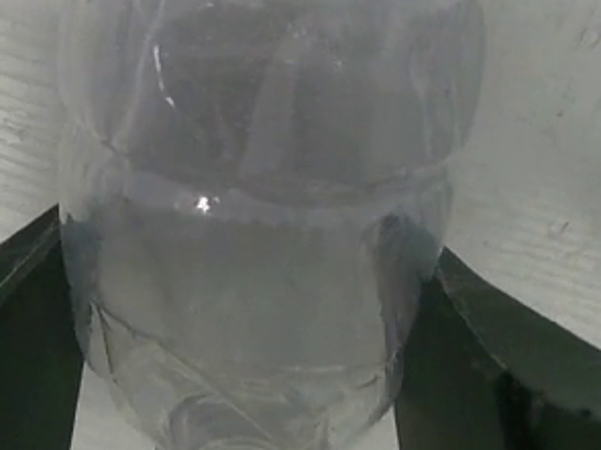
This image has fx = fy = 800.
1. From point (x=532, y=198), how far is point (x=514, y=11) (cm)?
~4.2 cm
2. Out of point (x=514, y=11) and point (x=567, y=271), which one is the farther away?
point (x=567, y=271)
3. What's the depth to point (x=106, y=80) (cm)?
~13.1 cm
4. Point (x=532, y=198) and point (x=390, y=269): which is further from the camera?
point (x=532, y=198)
